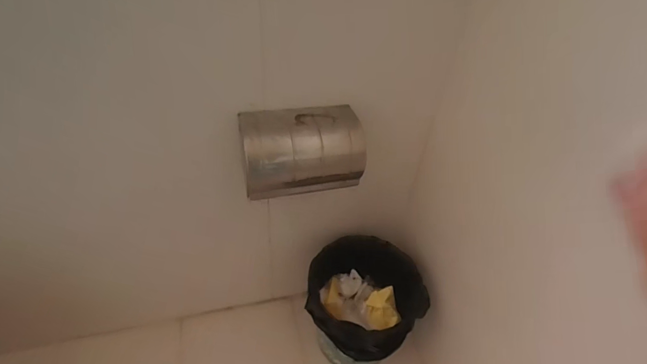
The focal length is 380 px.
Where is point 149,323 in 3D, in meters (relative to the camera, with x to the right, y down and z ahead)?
(-0.479, 0.390, 1.031)

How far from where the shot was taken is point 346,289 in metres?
0.895

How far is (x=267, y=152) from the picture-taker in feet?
1.981

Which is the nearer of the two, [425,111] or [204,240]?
[425,111]

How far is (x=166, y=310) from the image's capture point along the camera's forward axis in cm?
105.0

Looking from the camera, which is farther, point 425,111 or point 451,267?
point 451,267

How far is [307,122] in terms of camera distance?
0.649 meters

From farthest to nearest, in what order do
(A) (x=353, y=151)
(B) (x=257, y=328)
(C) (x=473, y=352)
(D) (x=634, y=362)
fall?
(B) (x=257, y=328) > (C) (x=473, y=352) > (D) (x=634, y=362) > (A) (x=353, y=151)

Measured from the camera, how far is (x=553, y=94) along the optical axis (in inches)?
27.34

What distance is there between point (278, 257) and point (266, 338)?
21.4 cm

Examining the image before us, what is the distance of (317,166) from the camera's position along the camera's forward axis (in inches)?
25.03

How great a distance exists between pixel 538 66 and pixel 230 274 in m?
0.876

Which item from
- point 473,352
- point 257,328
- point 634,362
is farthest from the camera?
point 257,328

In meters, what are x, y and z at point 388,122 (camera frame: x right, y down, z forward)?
(0.139, -0.127, 0.806)

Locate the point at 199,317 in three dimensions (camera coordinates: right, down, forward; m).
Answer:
(-0.333, 0.363, 1.005)

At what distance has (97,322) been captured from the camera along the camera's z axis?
0.942m

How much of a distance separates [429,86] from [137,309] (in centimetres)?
92.6

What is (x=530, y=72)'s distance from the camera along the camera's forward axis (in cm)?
69.6

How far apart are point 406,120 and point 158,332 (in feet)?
2.859

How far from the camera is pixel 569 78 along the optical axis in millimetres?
672

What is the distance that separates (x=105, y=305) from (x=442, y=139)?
91.6 cm

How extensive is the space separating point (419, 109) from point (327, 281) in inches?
17.90
